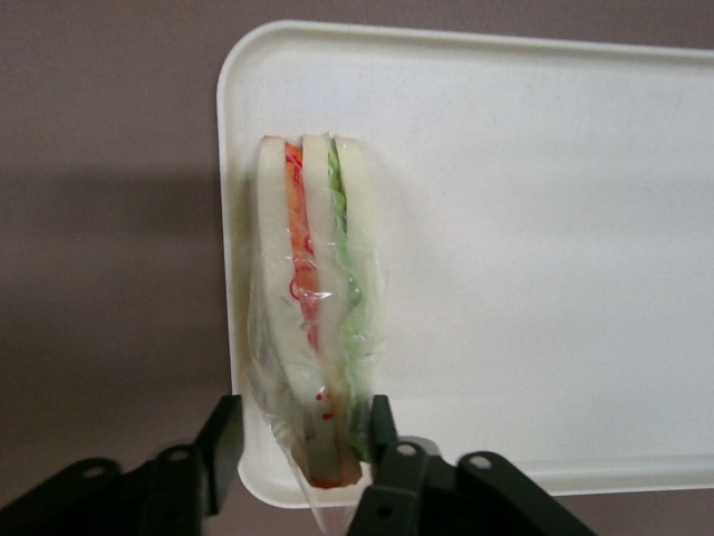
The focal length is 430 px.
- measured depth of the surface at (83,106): 20 cm
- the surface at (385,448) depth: 12 cm
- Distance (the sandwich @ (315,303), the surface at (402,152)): 11 cm
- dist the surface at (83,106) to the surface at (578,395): 32 cm
